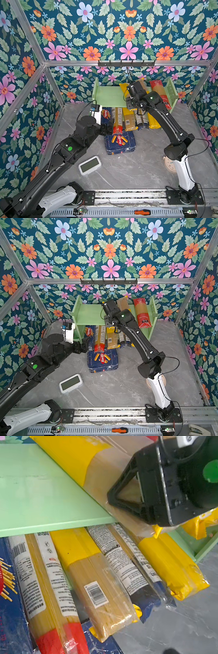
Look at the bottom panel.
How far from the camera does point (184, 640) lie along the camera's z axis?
0.535 metres

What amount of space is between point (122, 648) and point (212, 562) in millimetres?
415

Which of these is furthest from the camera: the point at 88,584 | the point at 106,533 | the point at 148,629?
the point at 148,629

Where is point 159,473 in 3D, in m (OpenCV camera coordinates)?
(0.037, -0.053, 0.183)

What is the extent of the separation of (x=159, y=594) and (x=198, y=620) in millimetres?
252

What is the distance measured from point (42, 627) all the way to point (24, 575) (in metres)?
0.083

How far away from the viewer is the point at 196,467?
181 millimetres

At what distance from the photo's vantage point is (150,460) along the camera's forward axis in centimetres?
18.5

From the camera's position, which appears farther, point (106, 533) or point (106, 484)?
point (106, 533)

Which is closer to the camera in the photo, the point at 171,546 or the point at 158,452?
the point at 158,452

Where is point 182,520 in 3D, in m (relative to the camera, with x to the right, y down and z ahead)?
(0.058, -0.019, 0.198)

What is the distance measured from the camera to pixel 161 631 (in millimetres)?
530

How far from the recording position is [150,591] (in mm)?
384

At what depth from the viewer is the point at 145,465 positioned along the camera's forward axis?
7.45 inches

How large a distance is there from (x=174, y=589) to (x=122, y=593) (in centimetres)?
11.4

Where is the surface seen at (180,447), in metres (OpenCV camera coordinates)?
(0.055, -0.075, 0.192)

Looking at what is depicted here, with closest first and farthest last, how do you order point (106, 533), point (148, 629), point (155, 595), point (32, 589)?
point (32, 589)
point (155, 595)
point (106, 533)
point (148, 629)

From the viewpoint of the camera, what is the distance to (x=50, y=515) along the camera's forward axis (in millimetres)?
254

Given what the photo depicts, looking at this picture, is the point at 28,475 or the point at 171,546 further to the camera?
the point at 171,546

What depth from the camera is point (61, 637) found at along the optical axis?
28.0cm

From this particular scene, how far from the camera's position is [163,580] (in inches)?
16.95

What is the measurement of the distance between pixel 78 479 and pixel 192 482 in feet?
0.540

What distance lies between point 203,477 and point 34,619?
0.257 m
